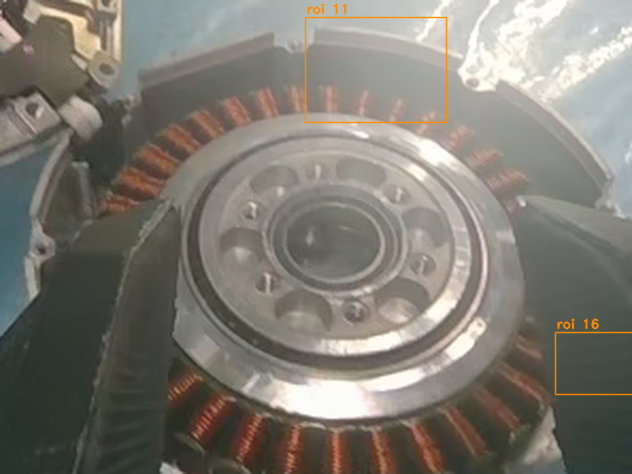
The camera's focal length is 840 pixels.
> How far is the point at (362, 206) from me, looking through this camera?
140 millimeters
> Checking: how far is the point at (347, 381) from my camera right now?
120 millimeters
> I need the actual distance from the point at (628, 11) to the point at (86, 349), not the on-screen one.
206 millimeters
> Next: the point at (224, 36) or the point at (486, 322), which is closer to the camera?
The point at (486, 322)
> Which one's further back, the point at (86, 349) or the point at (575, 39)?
The point at (575, 39)
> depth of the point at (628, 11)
233 millimeters
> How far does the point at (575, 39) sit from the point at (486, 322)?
123 millimeters
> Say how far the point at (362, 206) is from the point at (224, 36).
89 millimeters
